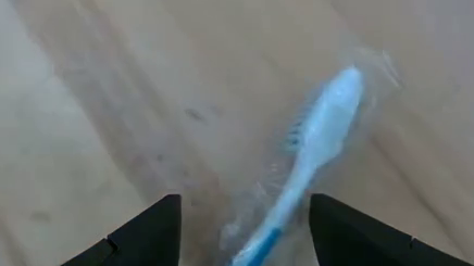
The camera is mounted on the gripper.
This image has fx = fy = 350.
Is the wrapped blue toothbrush at pixel (296, 185) positioned to the left or right of the gripper in this frame? -> right
